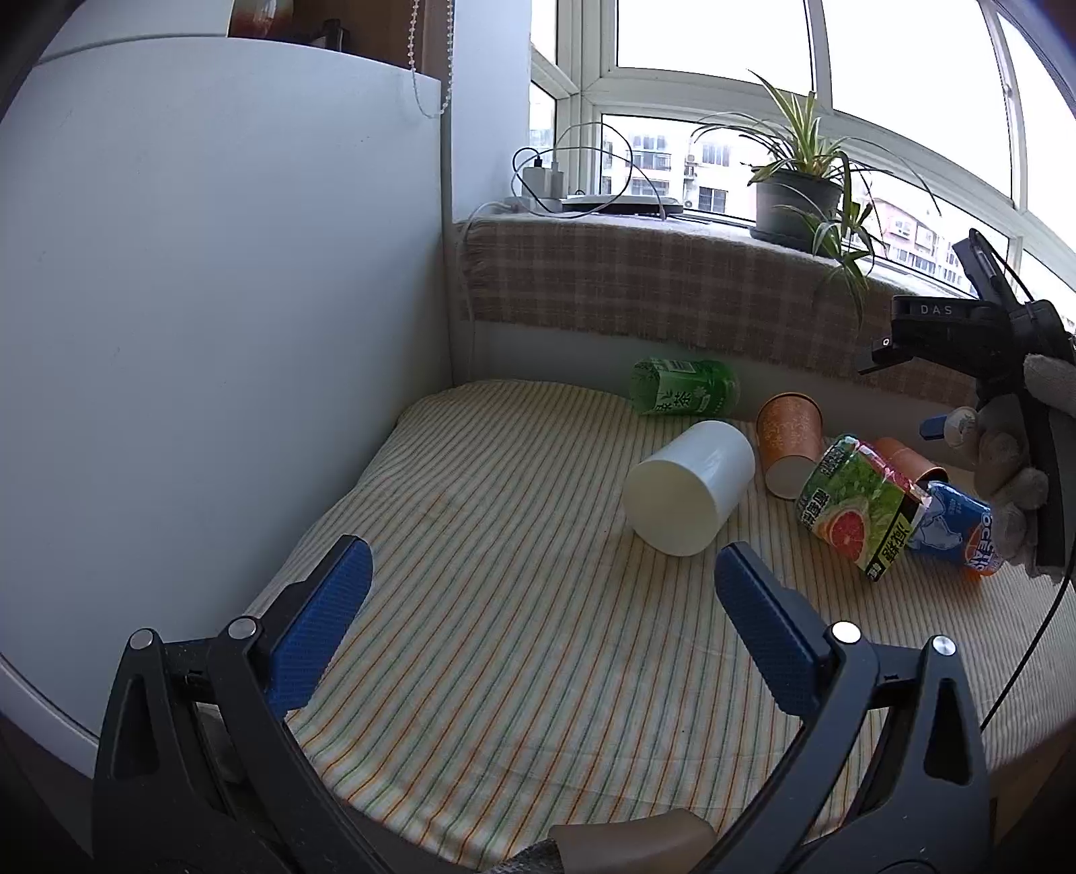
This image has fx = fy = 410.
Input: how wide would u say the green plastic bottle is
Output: About 2.2 inches
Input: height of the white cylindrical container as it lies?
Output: About 2.7 inches
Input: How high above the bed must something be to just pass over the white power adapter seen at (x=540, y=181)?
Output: About 10.2 inches
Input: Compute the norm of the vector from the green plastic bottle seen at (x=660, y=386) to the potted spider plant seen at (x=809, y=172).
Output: About 15.7 inches
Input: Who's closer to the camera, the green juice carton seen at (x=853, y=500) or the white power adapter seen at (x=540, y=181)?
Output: The green juice carton
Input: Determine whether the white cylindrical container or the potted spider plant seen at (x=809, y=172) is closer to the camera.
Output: The white cylindrical container
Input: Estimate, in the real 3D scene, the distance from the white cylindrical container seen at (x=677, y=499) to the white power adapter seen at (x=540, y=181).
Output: About 21.8 inches
